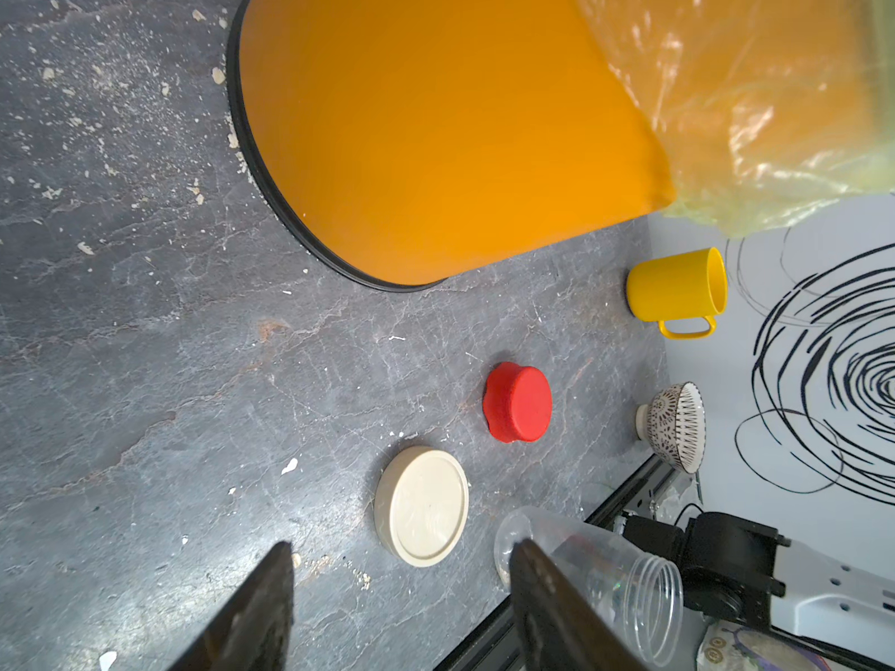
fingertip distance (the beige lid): 19.5 cm
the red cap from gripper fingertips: 26.1 cm
